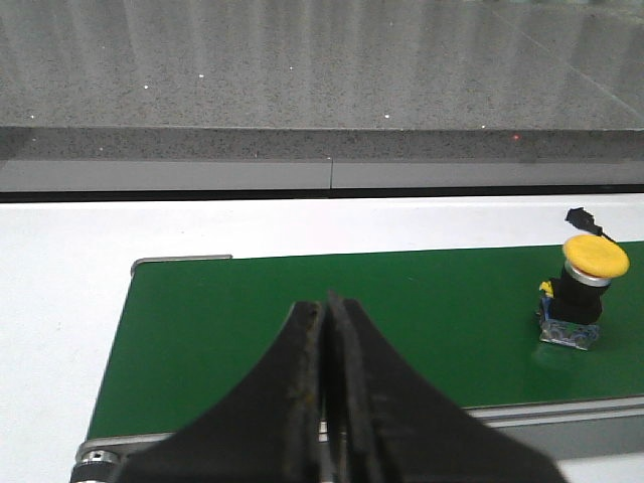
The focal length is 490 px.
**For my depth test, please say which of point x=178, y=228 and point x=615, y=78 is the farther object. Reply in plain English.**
Point x=615, y=78, by depth.

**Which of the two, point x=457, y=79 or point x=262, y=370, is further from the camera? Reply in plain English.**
Looks like point x=457, y=79.

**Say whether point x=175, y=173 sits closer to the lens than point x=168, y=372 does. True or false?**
False

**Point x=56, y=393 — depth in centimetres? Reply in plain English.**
It's about 37.5 cm away.

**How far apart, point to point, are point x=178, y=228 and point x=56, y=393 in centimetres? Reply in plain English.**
Straight line: 21.4 cm.

